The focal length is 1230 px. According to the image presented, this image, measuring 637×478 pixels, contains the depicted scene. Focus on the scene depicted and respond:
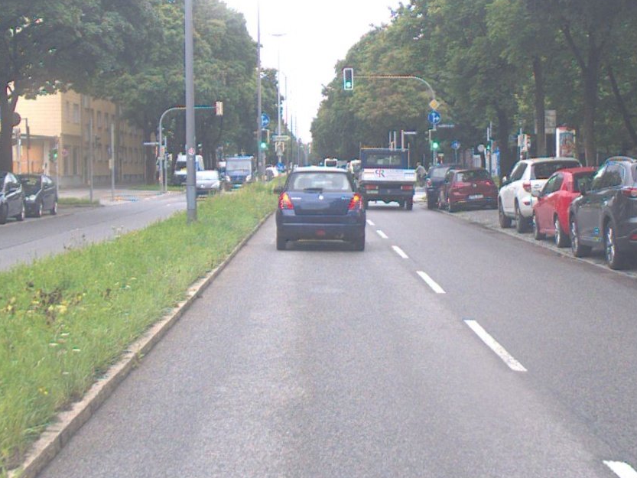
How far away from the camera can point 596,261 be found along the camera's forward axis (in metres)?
20.7

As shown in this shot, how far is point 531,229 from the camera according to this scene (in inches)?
1181

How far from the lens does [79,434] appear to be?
7.01 metres

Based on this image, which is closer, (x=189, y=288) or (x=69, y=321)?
(x=69, y=321)

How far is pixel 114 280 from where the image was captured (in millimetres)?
11955

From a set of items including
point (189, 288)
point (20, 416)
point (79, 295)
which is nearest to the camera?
point (20, 416)

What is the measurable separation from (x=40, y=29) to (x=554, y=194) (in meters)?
27.9

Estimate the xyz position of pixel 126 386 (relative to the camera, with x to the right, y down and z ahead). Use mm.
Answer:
(-1323, 966, 8614)

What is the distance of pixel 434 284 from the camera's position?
54.1 ft

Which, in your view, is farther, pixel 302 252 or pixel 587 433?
pixel 302 252

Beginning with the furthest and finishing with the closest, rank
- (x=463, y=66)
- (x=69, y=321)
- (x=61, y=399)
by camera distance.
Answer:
(x=463, y=66)
(x=69, y=321)
(x=61, y=399)

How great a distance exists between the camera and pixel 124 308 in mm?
10554

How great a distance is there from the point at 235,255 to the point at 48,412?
1377 cm

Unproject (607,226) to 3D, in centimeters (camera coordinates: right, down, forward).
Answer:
(463, -19, 1975)

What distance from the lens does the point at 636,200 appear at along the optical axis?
60.7 feet

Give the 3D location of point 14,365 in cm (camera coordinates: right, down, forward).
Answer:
(-171, 67, 702)

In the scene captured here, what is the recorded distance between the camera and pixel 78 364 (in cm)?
770

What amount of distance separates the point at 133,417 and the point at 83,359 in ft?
1.62

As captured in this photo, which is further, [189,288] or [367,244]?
[367,244]

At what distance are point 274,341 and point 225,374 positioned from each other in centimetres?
173

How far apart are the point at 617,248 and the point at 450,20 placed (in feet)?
73.7

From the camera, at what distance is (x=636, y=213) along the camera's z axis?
61.1 ft

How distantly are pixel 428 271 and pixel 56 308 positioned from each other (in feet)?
31.4
